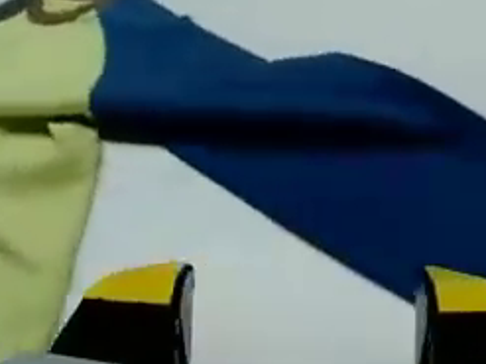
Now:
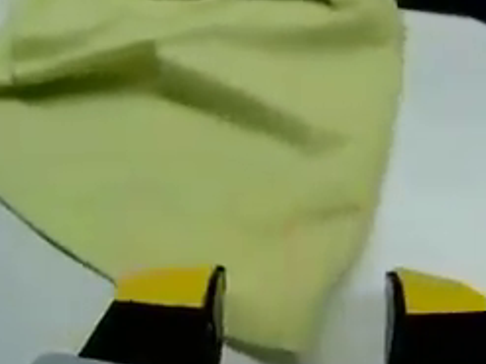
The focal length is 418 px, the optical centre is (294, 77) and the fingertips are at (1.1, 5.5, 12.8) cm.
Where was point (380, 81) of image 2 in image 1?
[70, 218]
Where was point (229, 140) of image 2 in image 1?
out of view
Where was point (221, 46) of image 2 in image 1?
out of view
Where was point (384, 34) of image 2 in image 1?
[83, 171]
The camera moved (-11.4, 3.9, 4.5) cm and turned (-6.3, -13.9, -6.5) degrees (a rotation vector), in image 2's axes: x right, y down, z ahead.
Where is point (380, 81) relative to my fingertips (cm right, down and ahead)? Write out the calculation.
In image 1: (70, 218)
Lens distortion: too large to triangulate
Depth ≈ 17.7 cm
Right of the camera = (x - centre x) · depth / focal length = (380 - 294) · 17.7 / 418 = 3.6 cm
Down from the camera = (y - centre y) · depth / focal length = (81 - 77) · 17.7 / 418 = 0.2 cm
Offset = (right, down, depth) - fingertips = (3.6, 0.2, 17.7) - (1.1, 5.5, 12.8) = (2.5, -5.3, 4.9) cm
Between the fingers? no
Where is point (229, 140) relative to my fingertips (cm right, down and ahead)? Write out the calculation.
In image 1: out of view, so can't triangulate
Depth ≈ 17.8 cm
Right of the camera = (x - centre x) · depth / focal length = (229 - 294) · 17.8 / 418 = -2.8 cm
Down from the camera = (y - centre y) · depth / focal length = (140 - 77) · 17.8 / 418 = 2.7 cm
Offset = (right, down, depth) - fingertips = (-2.8, 2.7, 17.8) - (1.1, 5.5, 12.8) = (-3.9, -2.8, 5.0) cm
Between the fingers? no
